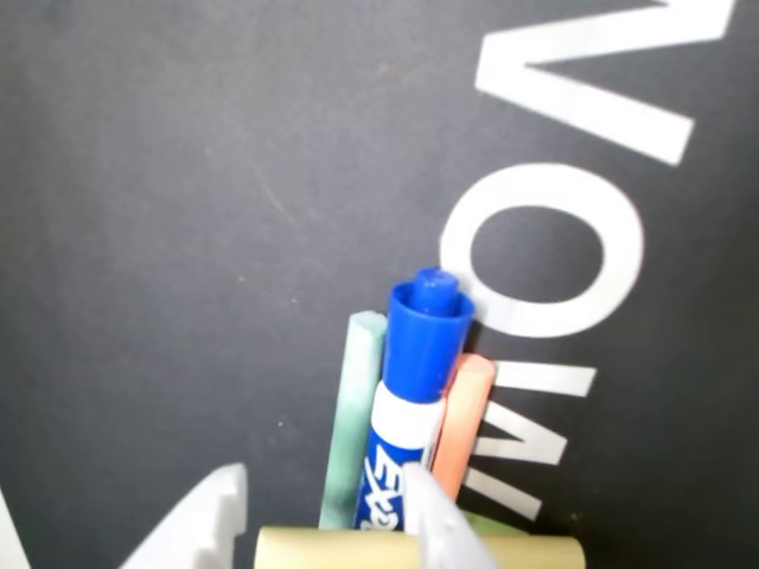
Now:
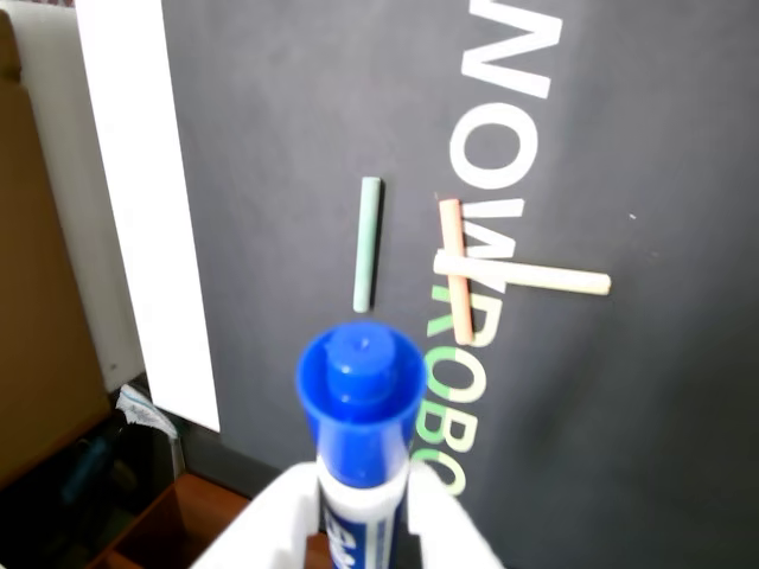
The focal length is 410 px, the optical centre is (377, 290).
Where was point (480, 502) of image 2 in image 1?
out of view
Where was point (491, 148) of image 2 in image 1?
[536, 263]
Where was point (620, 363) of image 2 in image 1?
out of view
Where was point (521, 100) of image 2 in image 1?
[620, 167]
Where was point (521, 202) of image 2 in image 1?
[590, 373]
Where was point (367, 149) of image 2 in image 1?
[261, 234]
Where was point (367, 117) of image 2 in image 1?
[258, 169]
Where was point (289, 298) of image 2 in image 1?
[129, 468]
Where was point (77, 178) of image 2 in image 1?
out of view
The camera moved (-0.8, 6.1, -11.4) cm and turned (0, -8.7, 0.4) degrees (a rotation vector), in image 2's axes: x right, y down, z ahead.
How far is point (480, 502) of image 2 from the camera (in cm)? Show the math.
Same point in image 1: out of view, so can't triangulate
Estimated depth ≈ 28.1 cm
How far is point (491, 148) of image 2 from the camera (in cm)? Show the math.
Same point in image 1: (536, 263)
Lens distortion: small
Without the rotation = (536, 263) rotated by (0, 8.7, -0.4) degrees = (613, 260)
Shift in x = 613 - 491 = 122 px
Pixels from centre = 613 - 377 = 236 px
Depth = (focal length × move right - pixels from centre × move ahead) / shift = (410 × (-0.8) - 236 × (-11.4)) / 122 = (-328 - (-2690.4)) / 122 = 2362.4 / 122 = 19.4 cm
